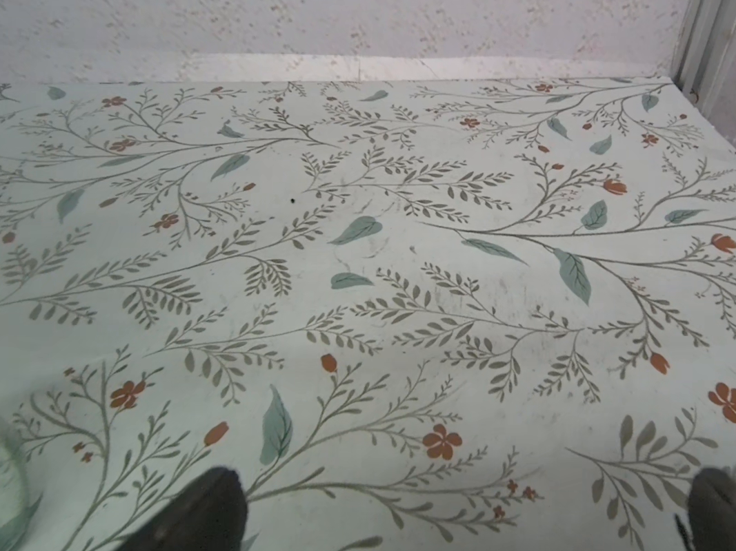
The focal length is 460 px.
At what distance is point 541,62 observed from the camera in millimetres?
447

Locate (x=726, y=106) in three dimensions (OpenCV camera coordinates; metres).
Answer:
(0.340, -0.149, 0.369)

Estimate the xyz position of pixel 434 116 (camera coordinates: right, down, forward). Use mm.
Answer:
(58, -126, 378)

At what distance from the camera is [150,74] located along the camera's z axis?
0.507 metres

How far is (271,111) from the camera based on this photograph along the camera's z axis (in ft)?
1.329

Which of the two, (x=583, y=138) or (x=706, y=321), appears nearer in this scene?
(x=706, y=321)

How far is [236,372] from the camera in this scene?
0.235m

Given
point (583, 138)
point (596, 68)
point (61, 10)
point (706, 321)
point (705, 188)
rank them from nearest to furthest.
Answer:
point (706, 321)
point (705, 188)
point (583, 138)
point (596, 68)
point (61, 10)

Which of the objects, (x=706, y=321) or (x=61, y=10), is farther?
(x=61, y=10)

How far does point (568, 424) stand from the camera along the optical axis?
7.51 inches

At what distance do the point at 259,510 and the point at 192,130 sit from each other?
0.292 m

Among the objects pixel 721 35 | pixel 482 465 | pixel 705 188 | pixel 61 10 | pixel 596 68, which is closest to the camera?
pixel 482 465

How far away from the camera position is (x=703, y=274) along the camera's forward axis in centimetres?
23.1

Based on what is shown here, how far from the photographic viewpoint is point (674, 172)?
0.293 m

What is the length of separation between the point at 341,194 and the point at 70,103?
0.278m

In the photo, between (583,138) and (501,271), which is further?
(583,138)

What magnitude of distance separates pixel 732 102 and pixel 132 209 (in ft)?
1.629

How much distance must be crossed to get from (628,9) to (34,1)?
564 mm

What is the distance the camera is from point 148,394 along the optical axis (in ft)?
0.768

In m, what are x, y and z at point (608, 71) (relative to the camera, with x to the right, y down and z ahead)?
(0.258, -0.205, 0.441)

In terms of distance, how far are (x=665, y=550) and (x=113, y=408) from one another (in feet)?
0.751

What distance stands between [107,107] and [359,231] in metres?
0.277

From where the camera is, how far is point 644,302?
225mm
